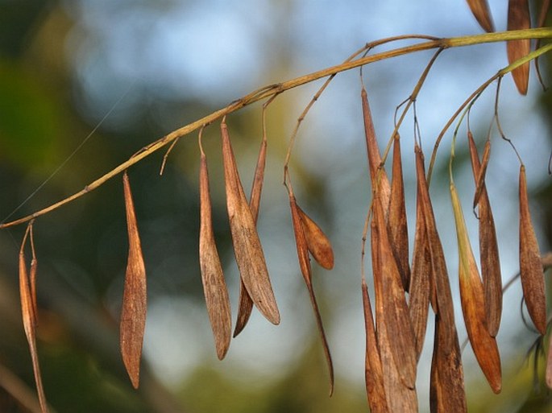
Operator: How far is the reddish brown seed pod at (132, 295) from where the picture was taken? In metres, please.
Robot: I'd estimate 0.193m.
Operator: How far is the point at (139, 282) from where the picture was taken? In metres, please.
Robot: I'd estimate 0.192m.
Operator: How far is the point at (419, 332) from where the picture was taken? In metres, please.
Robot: I'd estimate 0.186m.
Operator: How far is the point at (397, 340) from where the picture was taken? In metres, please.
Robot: I'd estimate 0.181m.
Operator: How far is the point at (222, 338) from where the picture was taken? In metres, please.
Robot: I'd estimate 0.186m.
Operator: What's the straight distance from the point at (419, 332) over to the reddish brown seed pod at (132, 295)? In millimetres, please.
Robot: The distance is about 47mm.
